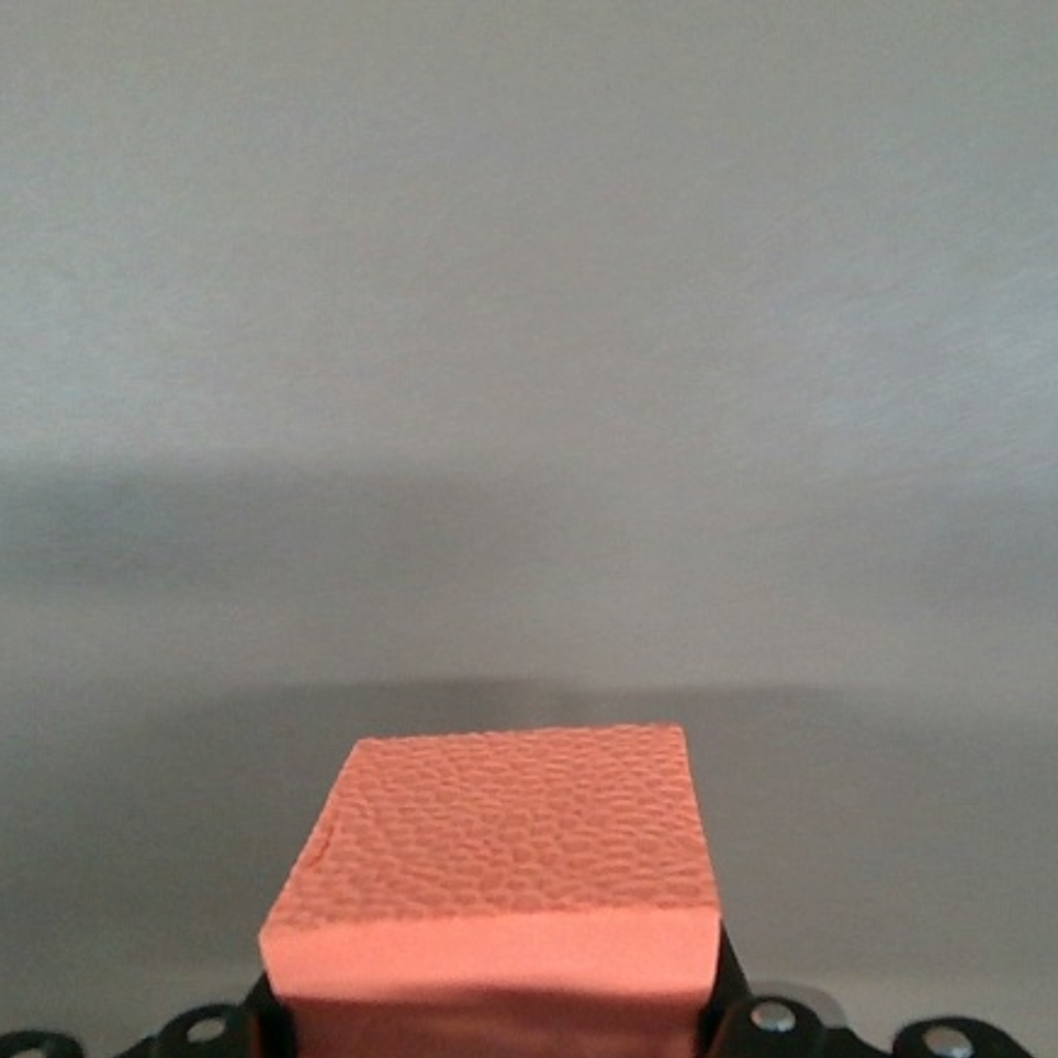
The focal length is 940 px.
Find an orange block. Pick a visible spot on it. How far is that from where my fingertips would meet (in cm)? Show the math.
Where the fingertips would meet: pixel (515, 930), depth ~ 16.4 cm
Orange block: pixel (492, 930), depth ~ 11.9 cm
Ahead = object depth - fingertip depth = 11.9 - 16.4 = -4.5 cm
Right of the fingertips ~ 0.0 cm
Down from the fingertips ~ -1.6 cm
Straight-line distance = sqrt(ahead**2 + right**2 + down**2) = sqrt((-4.5)**2 + 0.0**2 + (-1.6)**2) = 4.8 cm
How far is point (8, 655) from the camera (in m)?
0.235
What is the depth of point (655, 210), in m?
0.215
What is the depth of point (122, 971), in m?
0.246
